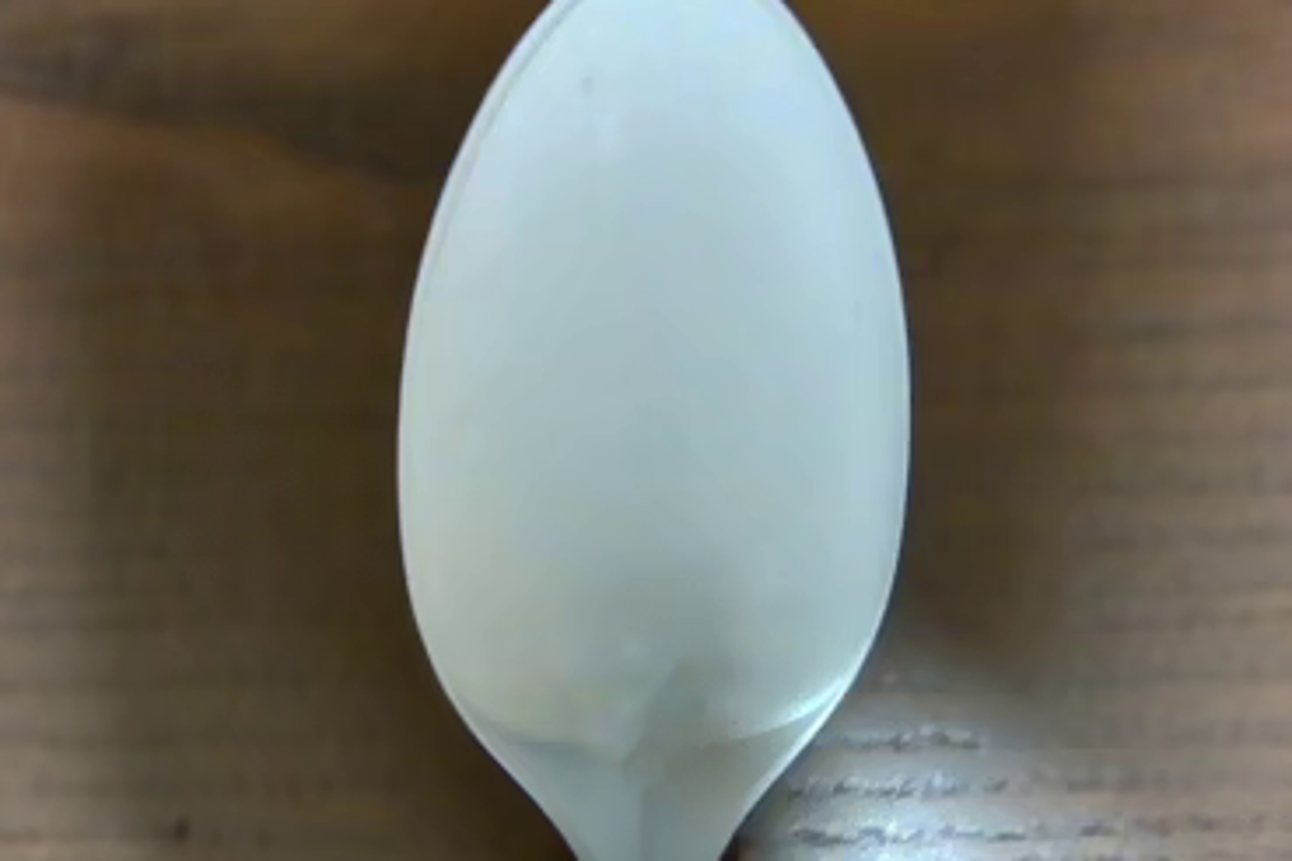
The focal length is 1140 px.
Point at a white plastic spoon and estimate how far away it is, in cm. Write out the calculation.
Pixel: (656, 369)
Endpoints: (404, 554), (894, 554)
Size in the image = 894 - 404 = 490 px
Actual size ≈ 3.7 cm
Distance from the camera = focal length × actual size / size in the image = 1140 × 3.7 / 490 = 8.6 cm
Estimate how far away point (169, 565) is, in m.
0.089
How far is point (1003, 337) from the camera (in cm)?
8.4
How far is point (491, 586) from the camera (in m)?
0.086
